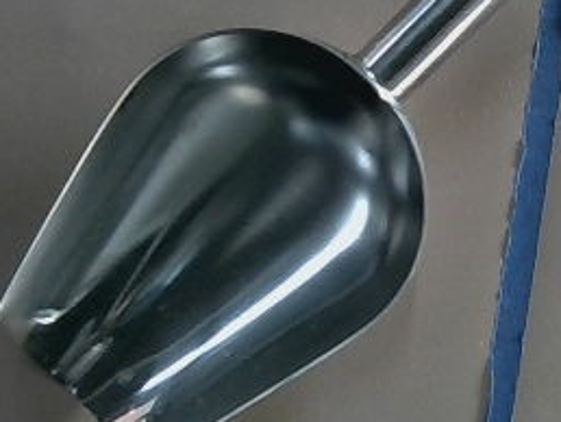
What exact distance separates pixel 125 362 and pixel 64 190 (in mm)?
57

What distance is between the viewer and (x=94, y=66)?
33.4 cm

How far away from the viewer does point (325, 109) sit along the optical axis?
0.947ft

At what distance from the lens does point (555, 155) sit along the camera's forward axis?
0.32 meters

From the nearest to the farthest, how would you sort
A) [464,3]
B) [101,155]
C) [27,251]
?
[464,3]
[101,155]
[27,251]

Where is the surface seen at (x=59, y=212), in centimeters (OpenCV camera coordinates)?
(-6.6, 0.0, 31.4)

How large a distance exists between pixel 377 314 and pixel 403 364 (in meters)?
0.04

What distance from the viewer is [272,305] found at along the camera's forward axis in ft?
1.01

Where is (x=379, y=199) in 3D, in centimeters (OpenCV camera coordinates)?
(2.9, -0.4, 29.4)

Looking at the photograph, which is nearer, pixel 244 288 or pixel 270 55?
pixel 270 55

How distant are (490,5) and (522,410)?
0.13m

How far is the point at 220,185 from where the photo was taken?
0.984 feet

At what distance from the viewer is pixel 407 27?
275mm

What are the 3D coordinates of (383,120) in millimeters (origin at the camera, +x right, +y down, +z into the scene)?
(29, -25, 280)

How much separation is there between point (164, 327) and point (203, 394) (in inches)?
1.01

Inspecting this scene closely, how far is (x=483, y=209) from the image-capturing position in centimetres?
32.1

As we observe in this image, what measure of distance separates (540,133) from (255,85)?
0.10 meters

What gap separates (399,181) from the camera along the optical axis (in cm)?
29.0

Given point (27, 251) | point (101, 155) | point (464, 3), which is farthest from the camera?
point (27, 251)

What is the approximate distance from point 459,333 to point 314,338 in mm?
51

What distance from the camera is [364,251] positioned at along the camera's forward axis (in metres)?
0.30

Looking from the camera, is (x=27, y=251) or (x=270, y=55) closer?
(x=270, y=55)
